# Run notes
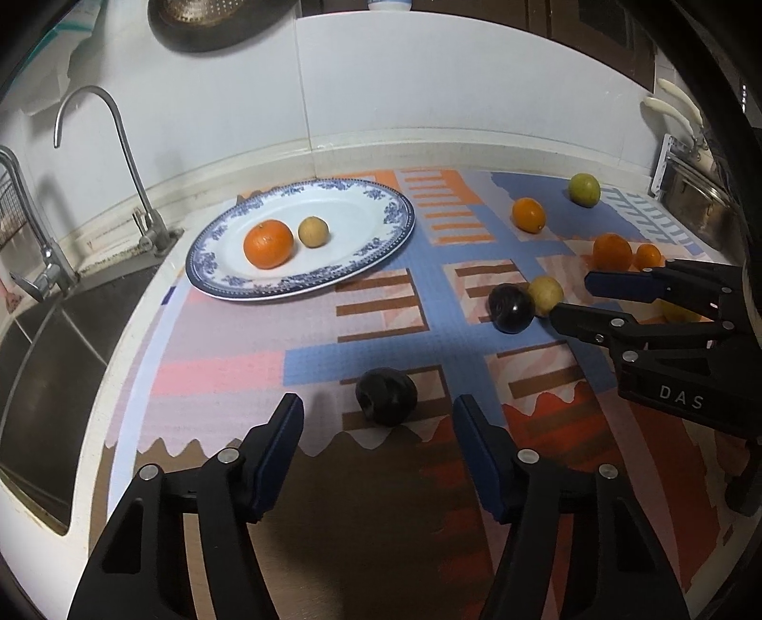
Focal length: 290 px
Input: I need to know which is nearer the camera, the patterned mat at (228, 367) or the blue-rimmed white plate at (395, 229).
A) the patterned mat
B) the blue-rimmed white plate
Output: A
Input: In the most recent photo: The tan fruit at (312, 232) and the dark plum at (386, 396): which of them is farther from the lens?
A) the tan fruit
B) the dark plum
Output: A
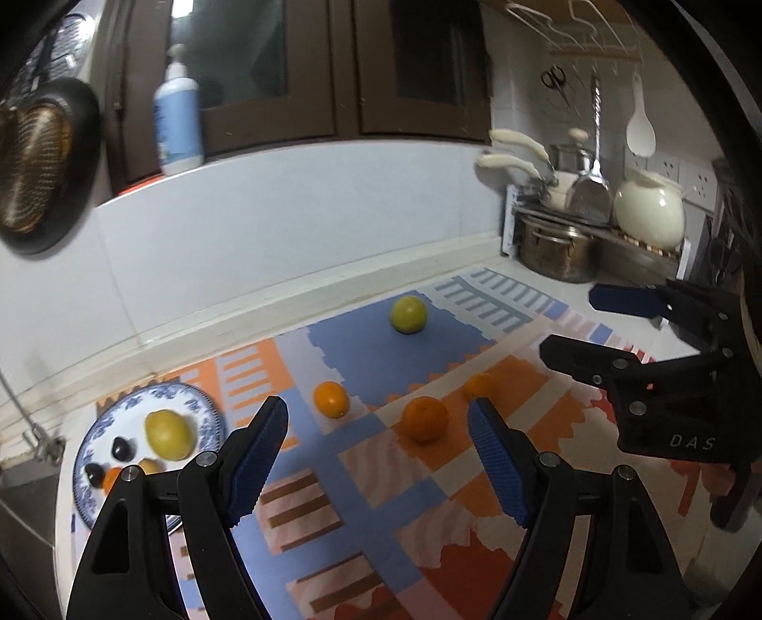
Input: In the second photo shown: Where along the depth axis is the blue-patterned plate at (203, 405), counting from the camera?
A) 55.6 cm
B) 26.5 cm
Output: B
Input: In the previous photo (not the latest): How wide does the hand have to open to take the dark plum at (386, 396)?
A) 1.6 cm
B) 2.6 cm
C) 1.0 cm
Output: B
